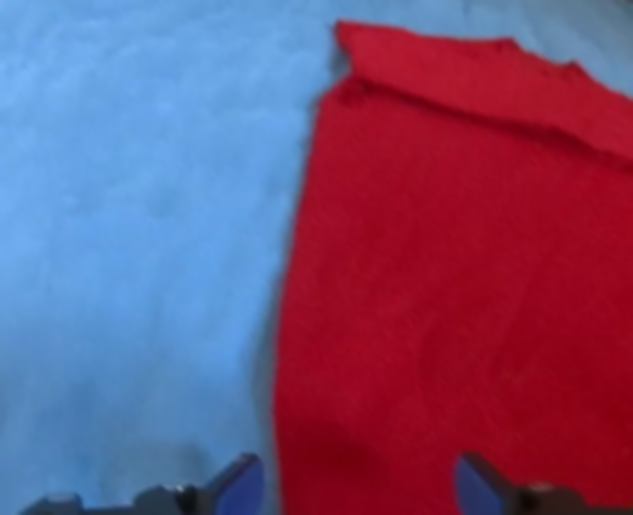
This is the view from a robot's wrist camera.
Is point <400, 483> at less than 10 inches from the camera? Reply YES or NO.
YES
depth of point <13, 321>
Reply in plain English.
About 8.7 inches from the camera.
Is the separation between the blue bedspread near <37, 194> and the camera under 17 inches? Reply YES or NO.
YES
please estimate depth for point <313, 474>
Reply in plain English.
7.5 inches from the camera.
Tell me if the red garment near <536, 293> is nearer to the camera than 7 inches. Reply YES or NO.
NO
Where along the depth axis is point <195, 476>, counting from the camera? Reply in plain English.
Estimated at 7.4 inches.
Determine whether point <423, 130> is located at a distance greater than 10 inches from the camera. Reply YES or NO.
YES
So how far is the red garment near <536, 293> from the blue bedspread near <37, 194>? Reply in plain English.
The distance is about 11.8 inches.
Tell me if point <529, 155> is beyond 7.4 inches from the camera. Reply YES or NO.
YES
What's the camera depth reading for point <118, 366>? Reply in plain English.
It's 8.6 inches away.
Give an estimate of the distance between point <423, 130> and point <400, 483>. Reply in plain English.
~10.9 inches
